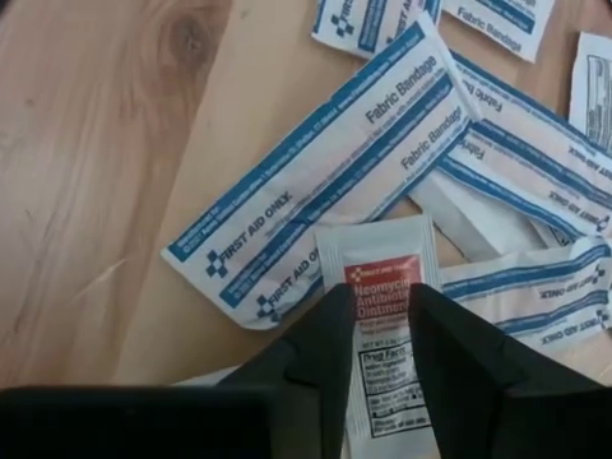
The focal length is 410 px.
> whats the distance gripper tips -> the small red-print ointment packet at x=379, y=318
about 3 mm
